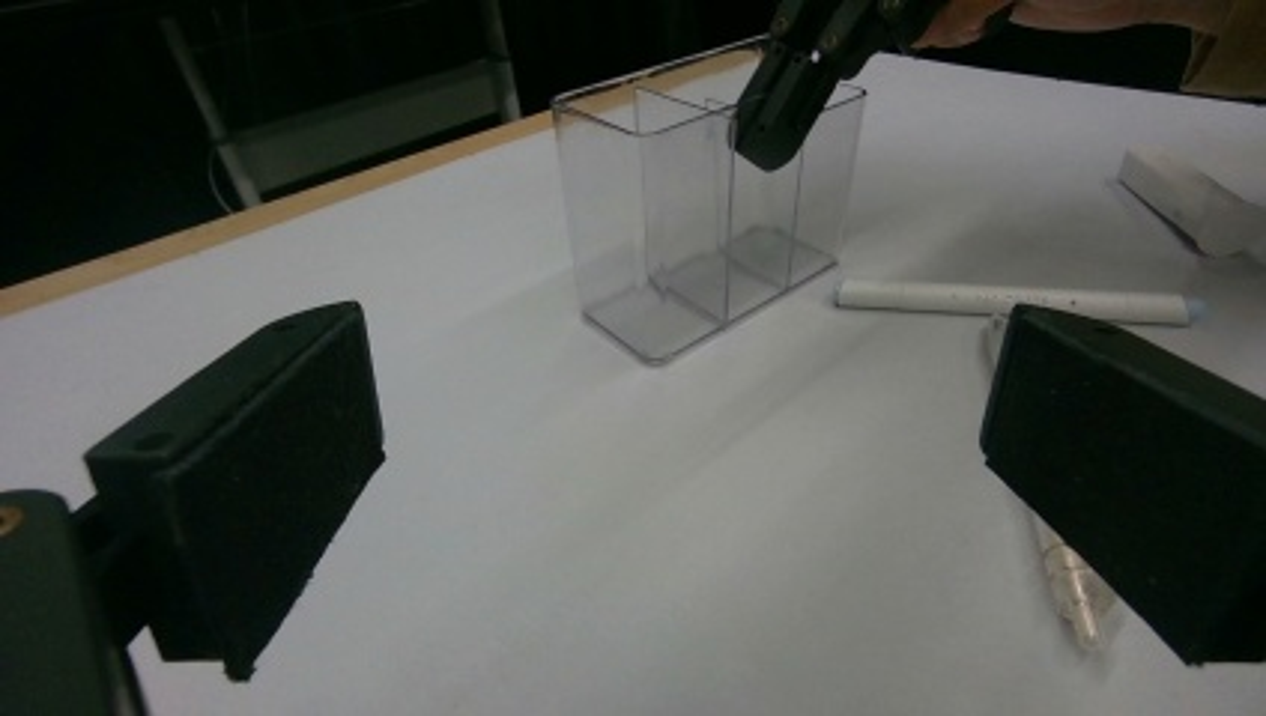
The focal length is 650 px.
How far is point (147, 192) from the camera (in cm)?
154.3
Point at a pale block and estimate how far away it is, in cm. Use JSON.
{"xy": [1192, 204], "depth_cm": 31.1}
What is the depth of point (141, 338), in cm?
33.7
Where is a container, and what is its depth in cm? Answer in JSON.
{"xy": [703, 210], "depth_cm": 24.8}
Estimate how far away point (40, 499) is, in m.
0.056
